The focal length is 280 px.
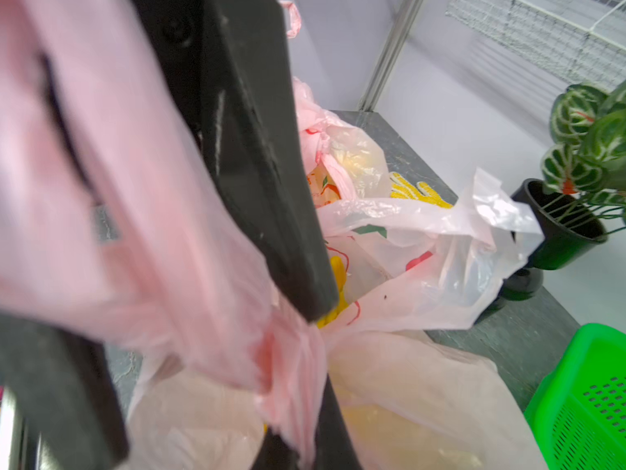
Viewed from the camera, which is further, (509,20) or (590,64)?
(509,20)

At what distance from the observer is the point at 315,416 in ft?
0.229

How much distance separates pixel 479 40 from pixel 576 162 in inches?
18.76

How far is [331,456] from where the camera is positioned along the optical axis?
0.204 feet

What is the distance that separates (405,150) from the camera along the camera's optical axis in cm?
70.0

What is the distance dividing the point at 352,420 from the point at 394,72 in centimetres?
76.9

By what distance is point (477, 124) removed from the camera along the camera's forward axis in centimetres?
59.4

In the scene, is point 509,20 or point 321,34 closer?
point 509,20

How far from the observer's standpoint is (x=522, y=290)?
344 millimetres

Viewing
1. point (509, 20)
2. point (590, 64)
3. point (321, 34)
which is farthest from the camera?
point (321, 34)

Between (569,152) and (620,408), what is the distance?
326mm

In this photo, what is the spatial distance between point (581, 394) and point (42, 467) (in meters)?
0.577

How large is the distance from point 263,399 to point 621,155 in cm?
32.3

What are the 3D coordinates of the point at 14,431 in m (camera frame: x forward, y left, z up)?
(0.209, 0.233, -0.143)

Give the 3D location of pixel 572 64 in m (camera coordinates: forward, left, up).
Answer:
(0.357, -0.327, 0.200)

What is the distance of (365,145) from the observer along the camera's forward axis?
37.5cm

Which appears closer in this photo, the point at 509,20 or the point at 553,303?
the point at 509,20

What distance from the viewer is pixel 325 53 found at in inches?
25.92

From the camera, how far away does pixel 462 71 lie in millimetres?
606

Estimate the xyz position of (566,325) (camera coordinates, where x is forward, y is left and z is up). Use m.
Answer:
(0.479, -0.421, -0.140)

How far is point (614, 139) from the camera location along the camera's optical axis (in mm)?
239

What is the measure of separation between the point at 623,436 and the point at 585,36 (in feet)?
1.471

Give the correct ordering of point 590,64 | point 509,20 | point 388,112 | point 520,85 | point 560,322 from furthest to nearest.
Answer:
point 388,112, point 520,85, point 560,322, point 509,20, point 590,64
